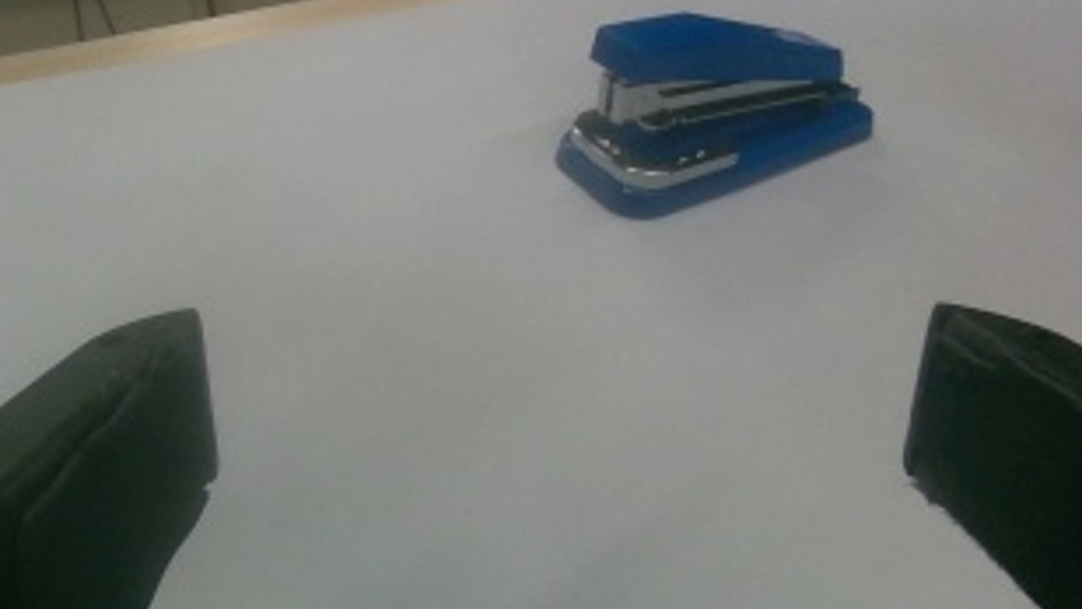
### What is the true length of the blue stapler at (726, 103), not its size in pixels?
Maybe 116 mm.

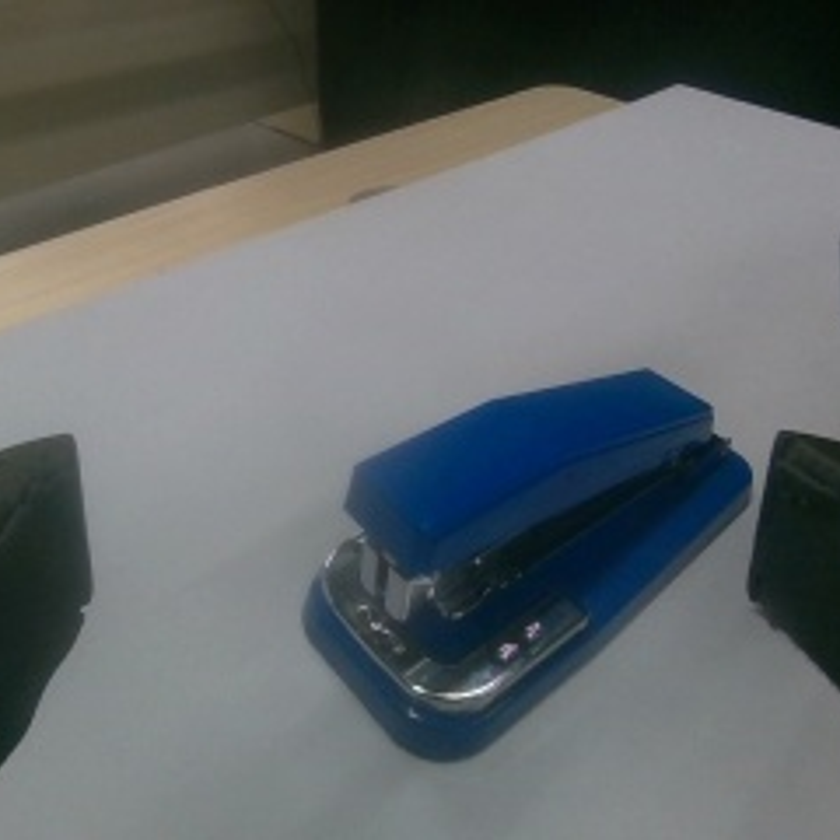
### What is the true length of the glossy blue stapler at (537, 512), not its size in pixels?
Maybe 117 mm.

